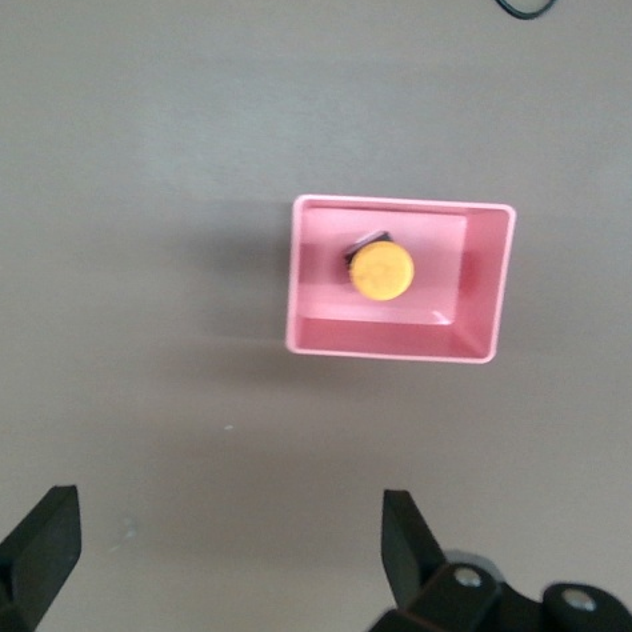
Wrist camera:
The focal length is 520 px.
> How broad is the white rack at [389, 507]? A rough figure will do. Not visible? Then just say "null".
null
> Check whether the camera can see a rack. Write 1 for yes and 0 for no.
0
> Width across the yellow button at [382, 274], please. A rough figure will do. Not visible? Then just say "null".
41 mm
